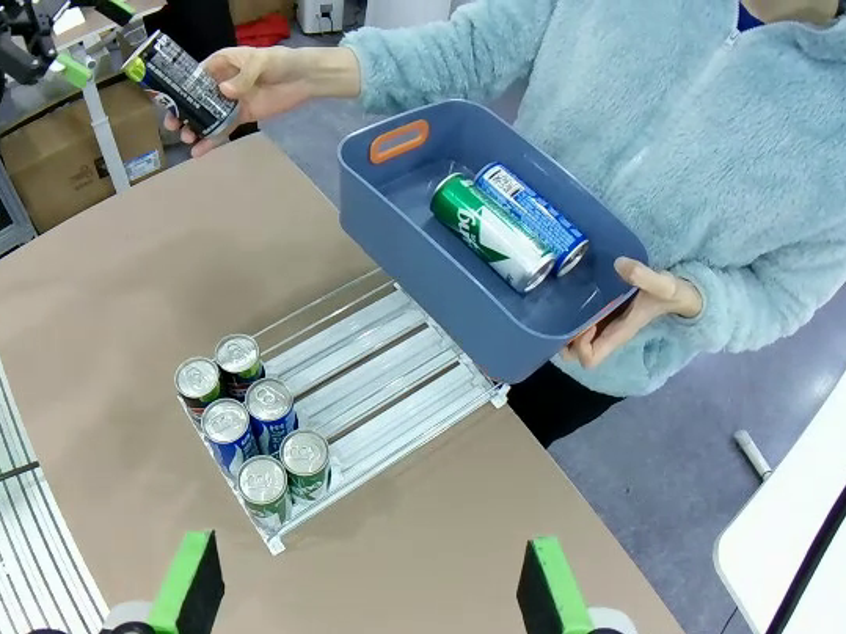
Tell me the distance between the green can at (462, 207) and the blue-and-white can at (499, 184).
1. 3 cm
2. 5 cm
2.
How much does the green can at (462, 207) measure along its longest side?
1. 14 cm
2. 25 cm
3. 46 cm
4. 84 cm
1.
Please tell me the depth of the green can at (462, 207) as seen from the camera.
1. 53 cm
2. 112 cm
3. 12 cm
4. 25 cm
1.
